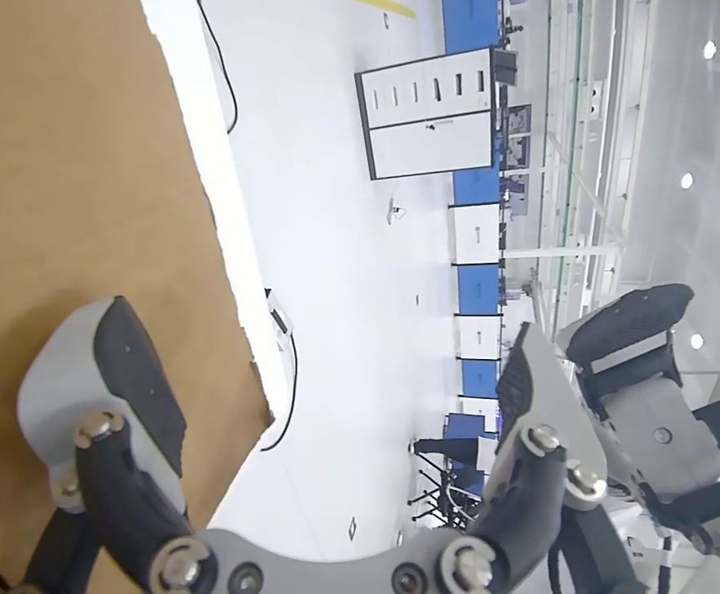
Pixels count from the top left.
between point (567, 447) and point (689, 86) which is further from camera
Answer:
Point (689, 86).
between point (363, 60) and point (529, 14) which is further from camera
Answer:
Point (529, 14).
between point (162, 429) and point (403, 564) which is further from camera
Answer:
Point (162, 429).
Along the viewing direction, how far away is point (367, 221)? Report lengths in feet. No need to be exact.
Answer:
9 ft.
Estimate how far point (367, 221) lies from point (162, 429) in the physical scene. Report lengths in feet. No need to be exact.
Answer:
9 ft.
